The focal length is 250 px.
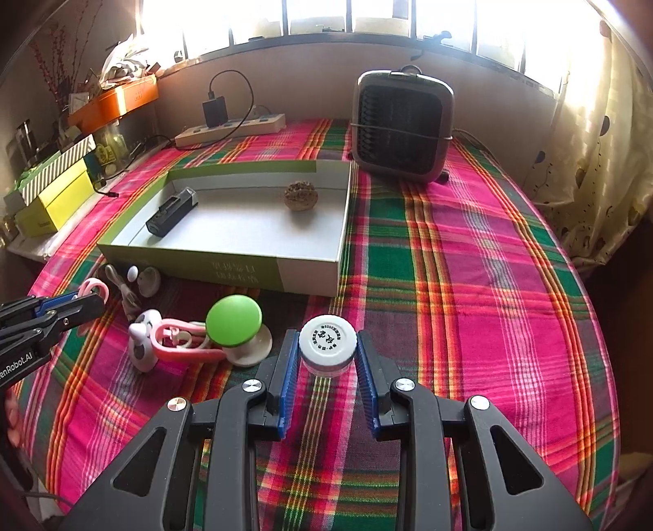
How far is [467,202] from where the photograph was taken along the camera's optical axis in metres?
0.26

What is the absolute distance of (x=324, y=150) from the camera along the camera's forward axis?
0.35 meters

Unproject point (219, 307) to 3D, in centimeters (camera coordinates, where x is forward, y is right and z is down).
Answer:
(13.4, -6.0, 1.9)

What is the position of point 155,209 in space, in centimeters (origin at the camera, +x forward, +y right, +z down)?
(25.5, -21.2, -8.1)

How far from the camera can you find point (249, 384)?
0.253 ft

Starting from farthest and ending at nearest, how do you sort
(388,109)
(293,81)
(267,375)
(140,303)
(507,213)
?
(293,81) > (507,213) > (388,109) > (140,303) > (267,375)

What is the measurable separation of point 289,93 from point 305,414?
60.0 cm

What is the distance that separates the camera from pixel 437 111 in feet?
0.67

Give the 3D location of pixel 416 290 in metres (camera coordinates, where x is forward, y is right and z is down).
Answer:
(0.176, 0.067, 0.012)

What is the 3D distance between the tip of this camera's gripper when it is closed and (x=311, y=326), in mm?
19

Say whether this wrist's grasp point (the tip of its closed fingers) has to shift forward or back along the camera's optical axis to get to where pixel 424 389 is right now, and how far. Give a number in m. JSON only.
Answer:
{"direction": "back", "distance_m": 0.057}

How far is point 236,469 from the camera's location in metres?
0.04

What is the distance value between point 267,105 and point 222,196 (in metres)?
0.38

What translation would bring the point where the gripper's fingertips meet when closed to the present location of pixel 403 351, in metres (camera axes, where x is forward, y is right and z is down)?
(0.016, 0.047, 0.011)

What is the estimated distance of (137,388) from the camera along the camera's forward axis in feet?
0.41

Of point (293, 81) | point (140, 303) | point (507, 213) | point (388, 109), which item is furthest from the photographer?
point (293, 81)

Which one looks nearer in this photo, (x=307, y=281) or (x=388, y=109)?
(x=307, y=281)

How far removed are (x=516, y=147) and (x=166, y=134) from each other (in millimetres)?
940

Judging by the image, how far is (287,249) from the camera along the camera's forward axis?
20.4 cm

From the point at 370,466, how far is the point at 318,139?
451 millimetres

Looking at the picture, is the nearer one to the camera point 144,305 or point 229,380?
point 229,380

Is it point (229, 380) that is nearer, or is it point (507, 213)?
point (229, 380)

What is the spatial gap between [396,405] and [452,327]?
0.10m

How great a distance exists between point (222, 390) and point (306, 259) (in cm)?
9.4

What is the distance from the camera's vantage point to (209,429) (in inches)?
2.43

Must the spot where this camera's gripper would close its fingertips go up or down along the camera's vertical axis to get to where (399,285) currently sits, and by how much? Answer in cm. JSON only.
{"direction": "up", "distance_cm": 2.8}

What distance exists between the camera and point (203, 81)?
0.43 m
